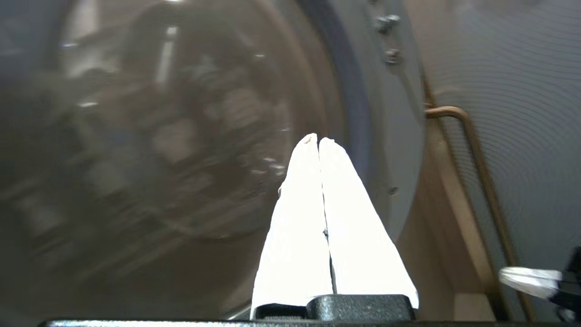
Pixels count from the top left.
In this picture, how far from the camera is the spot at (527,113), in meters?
0.631
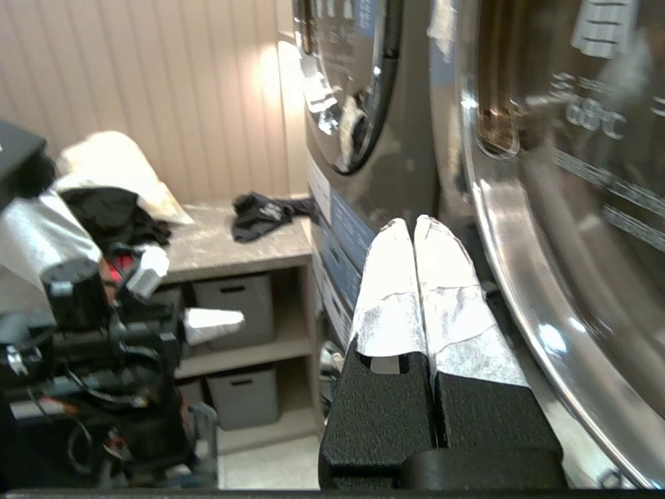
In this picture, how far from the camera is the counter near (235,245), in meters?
1.440
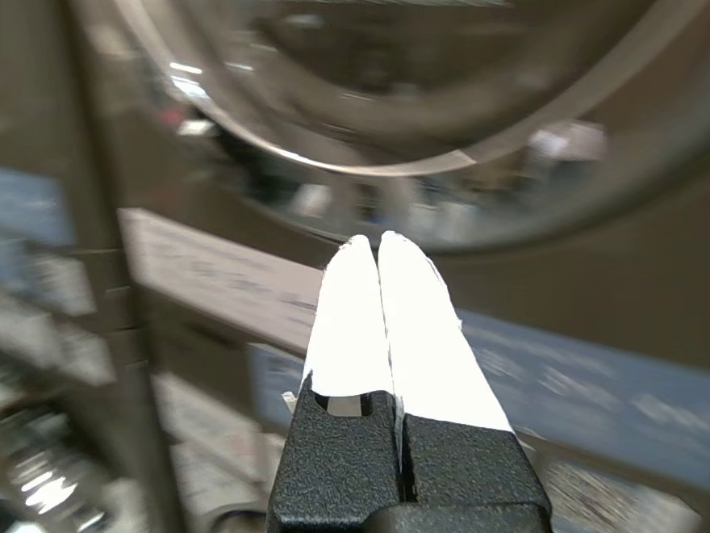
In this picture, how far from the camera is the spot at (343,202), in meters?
0.419
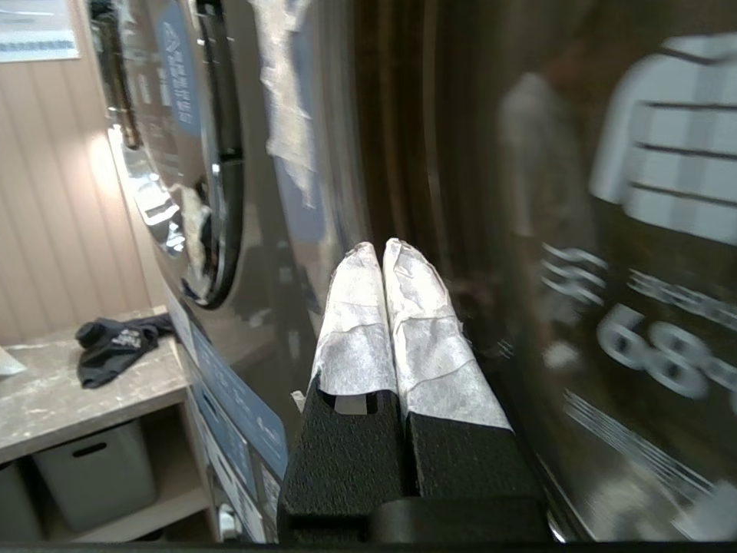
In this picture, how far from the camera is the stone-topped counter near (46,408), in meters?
1.100
